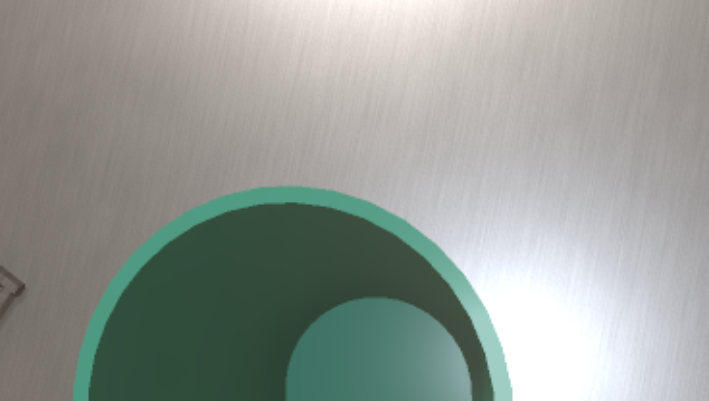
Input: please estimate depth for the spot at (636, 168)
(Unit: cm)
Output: 31.6 cm
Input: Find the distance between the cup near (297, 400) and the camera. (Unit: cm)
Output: 31.9 cm
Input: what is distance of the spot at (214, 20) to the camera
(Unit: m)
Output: 0.340 m
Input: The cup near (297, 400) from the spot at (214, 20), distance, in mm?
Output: 109 mm
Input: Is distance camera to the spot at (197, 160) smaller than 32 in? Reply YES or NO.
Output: YES
